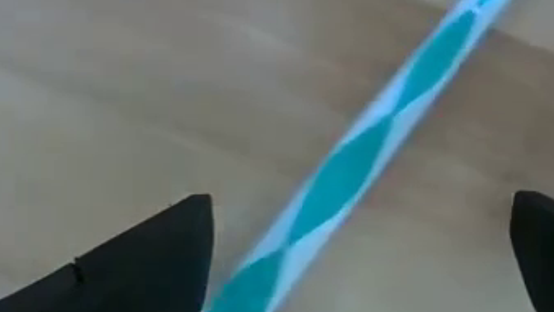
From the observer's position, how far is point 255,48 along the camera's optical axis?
11.4cm

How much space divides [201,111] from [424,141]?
0.163 ft

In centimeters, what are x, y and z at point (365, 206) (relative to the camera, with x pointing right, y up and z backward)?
(2.0, -1.1, -12.0)

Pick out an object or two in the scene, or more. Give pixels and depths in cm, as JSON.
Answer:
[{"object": "striped teal stick", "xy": [345, 182], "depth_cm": 11.7}]

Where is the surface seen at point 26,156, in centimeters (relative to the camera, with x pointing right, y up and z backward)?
(-5.8, 0.0, -12.9)

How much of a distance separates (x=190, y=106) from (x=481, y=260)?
75 mm

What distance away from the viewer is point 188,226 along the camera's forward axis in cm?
9.2

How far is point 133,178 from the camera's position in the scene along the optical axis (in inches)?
5.00

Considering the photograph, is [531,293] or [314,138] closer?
[531,293]

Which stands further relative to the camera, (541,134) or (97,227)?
(97,227)

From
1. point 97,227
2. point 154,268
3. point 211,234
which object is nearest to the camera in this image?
point 154,268

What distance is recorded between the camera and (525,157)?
11.2cm

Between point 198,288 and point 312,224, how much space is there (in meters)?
0.033

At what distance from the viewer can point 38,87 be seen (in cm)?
12.4

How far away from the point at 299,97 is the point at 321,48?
1.2 cm

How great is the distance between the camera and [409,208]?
0.119 meters

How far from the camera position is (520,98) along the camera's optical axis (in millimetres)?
109

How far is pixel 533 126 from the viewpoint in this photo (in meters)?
0.110
